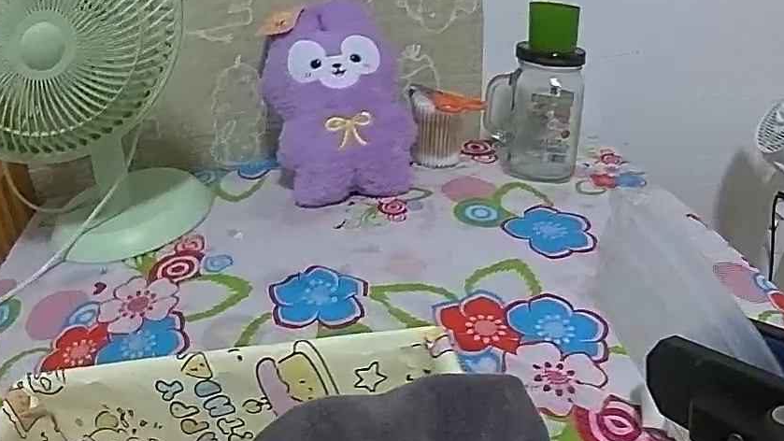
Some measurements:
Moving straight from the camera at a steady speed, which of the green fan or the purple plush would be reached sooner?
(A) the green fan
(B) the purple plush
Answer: (A)
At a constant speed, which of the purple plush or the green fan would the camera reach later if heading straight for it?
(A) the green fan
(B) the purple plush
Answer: (B)
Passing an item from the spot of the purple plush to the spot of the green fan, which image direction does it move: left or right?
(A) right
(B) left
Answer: (B)
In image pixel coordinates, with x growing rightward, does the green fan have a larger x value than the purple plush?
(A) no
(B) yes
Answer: (A)
